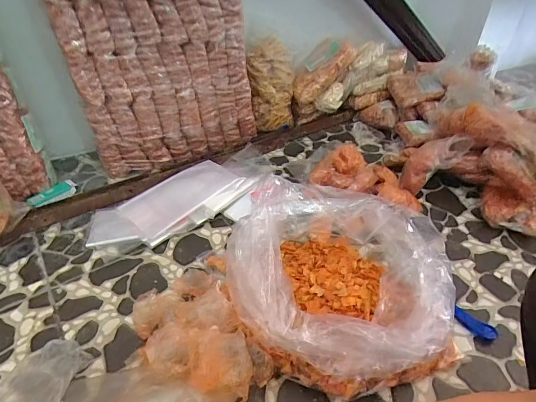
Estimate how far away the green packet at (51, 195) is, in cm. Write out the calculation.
Edge pixels: (26, 203), (76, 184)
Real size ≈ 14.0 cm
Apparent size = √((76 - 26)² + (203 - 184)²) = 53 px
Focal length ≈ 350 px
Distance = focal length × real size / apparent size = 350 × 14.0 / 53 = 92.5 cm
